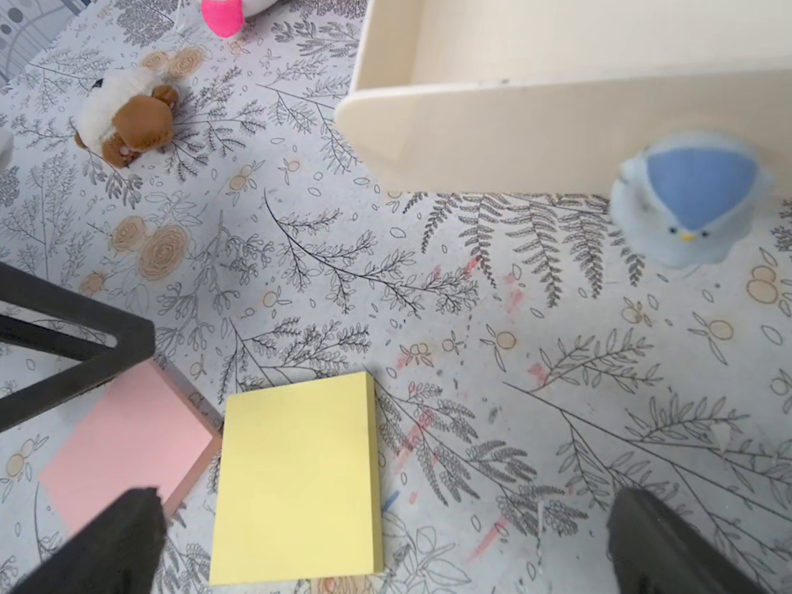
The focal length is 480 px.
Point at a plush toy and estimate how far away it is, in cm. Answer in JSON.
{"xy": [127, 107], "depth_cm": 36.4}
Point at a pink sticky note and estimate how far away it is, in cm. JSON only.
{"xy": [146, 439], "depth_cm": 25.4}
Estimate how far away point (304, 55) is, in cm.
37.7
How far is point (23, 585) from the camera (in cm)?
6.8
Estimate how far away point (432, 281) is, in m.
0.256
